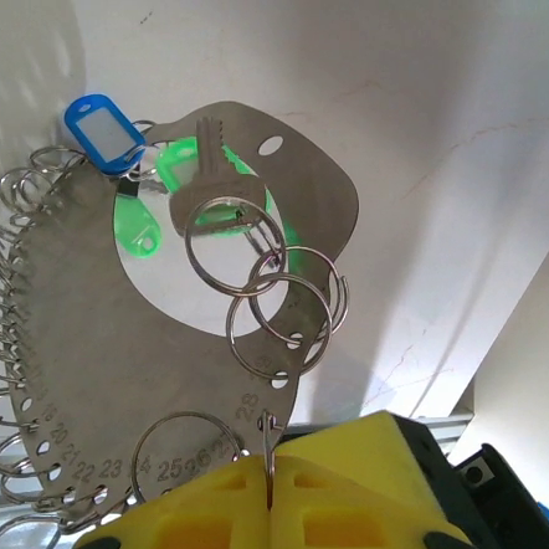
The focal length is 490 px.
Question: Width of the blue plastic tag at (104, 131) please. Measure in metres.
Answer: approx. 0.022 m

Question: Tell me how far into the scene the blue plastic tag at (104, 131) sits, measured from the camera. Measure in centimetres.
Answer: approx. 19.6 cm

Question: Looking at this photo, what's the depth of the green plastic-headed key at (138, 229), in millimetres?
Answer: approx. 249 mm

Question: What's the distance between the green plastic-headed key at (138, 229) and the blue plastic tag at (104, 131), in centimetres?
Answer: approx. 6.3 cm

